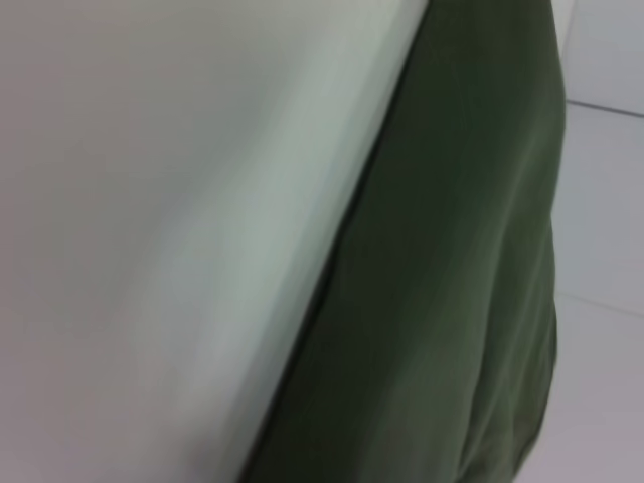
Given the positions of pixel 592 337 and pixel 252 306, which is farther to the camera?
pixel 592 337

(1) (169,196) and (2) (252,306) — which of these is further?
(2) (252,306)

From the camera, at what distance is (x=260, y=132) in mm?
116

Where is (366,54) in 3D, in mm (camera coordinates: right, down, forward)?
(13, -49, 157)

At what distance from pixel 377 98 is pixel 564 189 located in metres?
0.92

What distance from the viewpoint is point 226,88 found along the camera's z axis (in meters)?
0.10

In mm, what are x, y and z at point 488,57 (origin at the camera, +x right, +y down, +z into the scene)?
(54, -59, 193)

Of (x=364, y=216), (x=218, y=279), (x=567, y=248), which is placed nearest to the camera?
(x=218, y=279)

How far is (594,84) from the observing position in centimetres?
105.1

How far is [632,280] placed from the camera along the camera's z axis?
90.5 cm

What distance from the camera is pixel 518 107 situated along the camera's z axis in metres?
0.19

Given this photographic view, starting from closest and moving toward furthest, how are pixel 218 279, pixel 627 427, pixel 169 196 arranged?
1. pixel 169 196
2. pixel 218 279
3. pixel 627 427

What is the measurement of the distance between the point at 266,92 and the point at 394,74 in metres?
0.08

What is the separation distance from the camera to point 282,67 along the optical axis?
0.12 m

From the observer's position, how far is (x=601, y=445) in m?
0.77

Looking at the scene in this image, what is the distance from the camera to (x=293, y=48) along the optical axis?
11.9cm

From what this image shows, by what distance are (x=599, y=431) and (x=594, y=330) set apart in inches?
5.77

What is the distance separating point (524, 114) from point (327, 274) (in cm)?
8.1

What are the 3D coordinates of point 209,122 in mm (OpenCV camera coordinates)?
(-17, -20, 100)

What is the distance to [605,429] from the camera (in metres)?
0.78

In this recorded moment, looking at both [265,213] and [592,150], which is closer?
[265,213]

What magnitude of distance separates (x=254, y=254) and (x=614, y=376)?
826mm

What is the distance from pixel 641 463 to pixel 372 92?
0.76 m
